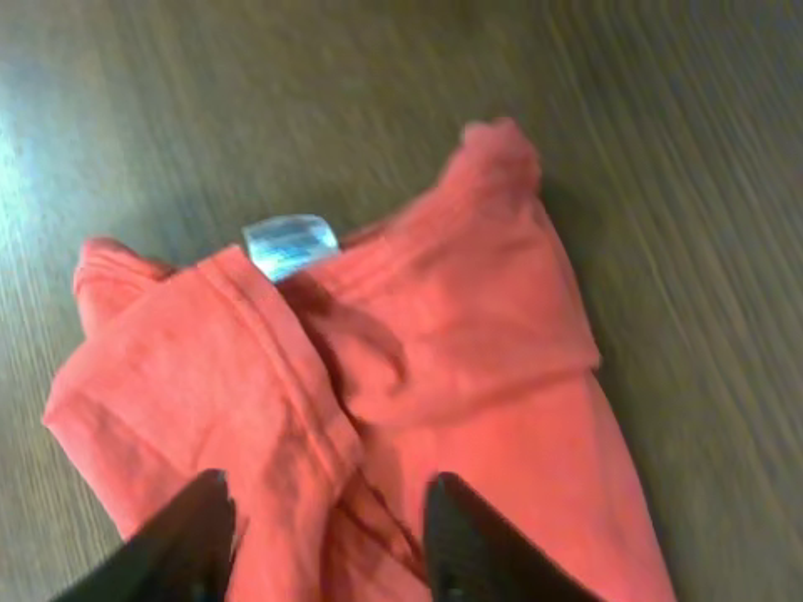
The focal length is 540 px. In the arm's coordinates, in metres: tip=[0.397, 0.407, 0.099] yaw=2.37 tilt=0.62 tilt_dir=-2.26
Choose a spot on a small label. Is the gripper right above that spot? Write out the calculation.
Small label: pixel (291, 241)
Spot straight below the gripper: (341, 458)
Error right in the picture: about -0.019 m
Error up in the picture: about 0.075 m
Picture right, in the arm's axes = (cos(yaw), sin(yaw)) = (cos(2.37), sin(2.37)) = (-0.717, 0.697)
Picture up, in the arm's axes = (-sin(yaw), cos(yaw)) = (-0.697, -0.717)
Move = error right * picture right + error up * picture up = -0.019 * (-0.717, 0.697) + 0.075 * (-0.697, -0.717) = (-0.039, -0.067) m
Target = tip + move = (0.397, 0.407) + (-0.039, -0.067) = (0.358, 0.340) m
Distance to move = sqrt((-0.039)^2 + (-0.067)^2) = 0.078 m
Lined up (within 0.02 m)? 0.078 >= 0.02, so no
